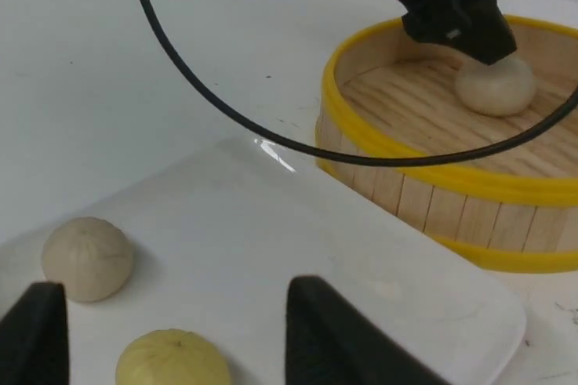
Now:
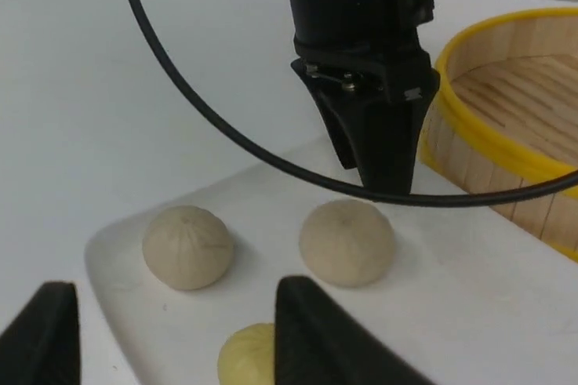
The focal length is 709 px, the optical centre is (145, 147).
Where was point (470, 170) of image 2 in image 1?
[358, 169]
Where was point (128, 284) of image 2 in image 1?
hidden
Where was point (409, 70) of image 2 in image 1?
moved
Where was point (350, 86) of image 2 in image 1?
moved
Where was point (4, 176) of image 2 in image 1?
out of view
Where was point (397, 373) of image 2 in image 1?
on the gripper
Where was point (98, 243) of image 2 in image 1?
out of view
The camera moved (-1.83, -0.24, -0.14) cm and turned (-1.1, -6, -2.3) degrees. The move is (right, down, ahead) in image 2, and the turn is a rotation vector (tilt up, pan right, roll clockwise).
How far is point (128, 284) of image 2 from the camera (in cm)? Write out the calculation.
In image 1: hidden, so can't triangulate
Depth ≈ 43.2 cm
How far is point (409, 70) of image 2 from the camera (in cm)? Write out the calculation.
In image 1: it moved, so can't triangulate
Depth ≈ 33.4 cm
